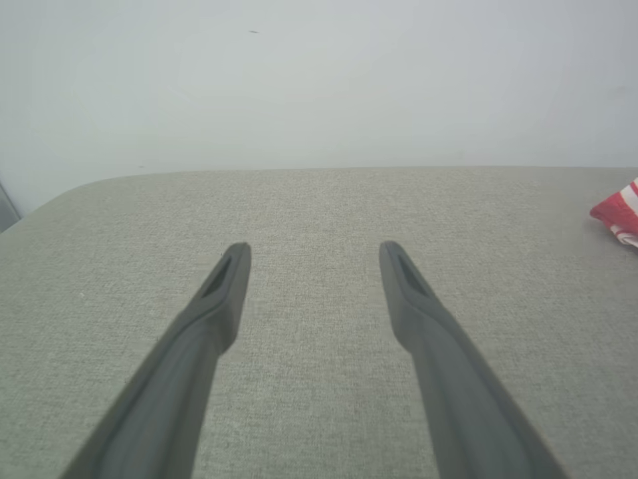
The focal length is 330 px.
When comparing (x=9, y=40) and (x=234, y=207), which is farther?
(x=9, y=40)

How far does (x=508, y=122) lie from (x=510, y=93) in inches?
2.11

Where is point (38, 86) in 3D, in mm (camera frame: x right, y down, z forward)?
(-524, -284, 584)

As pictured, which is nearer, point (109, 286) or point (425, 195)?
point (109, 286)

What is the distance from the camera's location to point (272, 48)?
53.6 centimetres

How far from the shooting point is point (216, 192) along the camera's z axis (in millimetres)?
396

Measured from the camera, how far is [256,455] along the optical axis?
167 mm

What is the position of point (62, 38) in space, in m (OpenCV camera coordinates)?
(-0.442, -0.346, 0.535)

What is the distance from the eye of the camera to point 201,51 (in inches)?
21.32

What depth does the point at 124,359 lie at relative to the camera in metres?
0.212

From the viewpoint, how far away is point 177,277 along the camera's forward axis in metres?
0.267

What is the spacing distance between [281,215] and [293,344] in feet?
0.514

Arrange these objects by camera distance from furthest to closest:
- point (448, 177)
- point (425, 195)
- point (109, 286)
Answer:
point (448, 177), point (425, 195), point (109, 286)

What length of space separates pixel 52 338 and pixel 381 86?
0.562m

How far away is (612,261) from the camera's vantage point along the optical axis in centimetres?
25.5

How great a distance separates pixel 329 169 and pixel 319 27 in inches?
9.93

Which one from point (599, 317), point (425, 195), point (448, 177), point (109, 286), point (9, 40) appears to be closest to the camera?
point (599, 317)

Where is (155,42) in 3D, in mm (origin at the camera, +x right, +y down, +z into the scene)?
(-278, -334, 535)

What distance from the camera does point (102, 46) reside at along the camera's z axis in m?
0.542

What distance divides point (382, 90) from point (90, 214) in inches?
19.02

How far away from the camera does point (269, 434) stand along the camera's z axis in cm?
17.3

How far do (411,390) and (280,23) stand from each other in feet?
1.831

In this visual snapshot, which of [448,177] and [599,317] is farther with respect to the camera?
[448,177]
